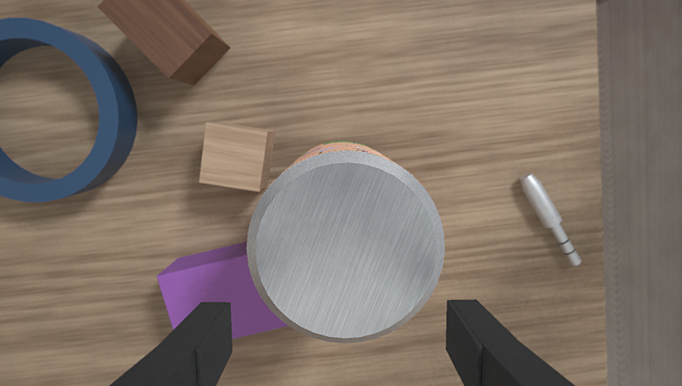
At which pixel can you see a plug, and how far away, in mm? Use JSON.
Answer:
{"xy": [548, 215], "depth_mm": 269}

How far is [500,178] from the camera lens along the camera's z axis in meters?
0.276

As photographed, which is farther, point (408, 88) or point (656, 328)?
point (656, 328)

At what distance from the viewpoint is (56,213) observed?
0.276 metres

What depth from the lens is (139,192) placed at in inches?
10.81

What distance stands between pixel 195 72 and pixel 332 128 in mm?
81

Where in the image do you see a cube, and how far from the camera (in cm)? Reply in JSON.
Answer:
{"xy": [236, 156], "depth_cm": 24.1}

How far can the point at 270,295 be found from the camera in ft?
0.559

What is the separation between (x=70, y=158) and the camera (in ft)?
0.890

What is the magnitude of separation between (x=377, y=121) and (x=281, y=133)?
0.057m

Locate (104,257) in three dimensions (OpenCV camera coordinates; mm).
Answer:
(-143, 39, 280)

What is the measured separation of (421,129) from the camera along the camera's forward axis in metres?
0.271

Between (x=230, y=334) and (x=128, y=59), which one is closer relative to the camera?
(x=230, y=334)

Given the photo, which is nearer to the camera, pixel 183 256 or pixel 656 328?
pixel 183 256

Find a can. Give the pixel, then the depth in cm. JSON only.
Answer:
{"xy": [345, 244], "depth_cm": 16.8}

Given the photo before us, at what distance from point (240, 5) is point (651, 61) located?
0.728 meters

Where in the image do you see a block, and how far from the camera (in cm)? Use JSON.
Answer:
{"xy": [217, 285], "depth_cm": 24.7}

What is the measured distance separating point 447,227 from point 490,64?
9.9cm

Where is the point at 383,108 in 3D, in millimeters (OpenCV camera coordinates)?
(25, -50, 269)

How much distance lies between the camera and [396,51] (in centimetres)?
26.5

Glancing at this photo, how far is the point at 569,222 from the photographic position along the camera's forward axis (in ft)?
0.921
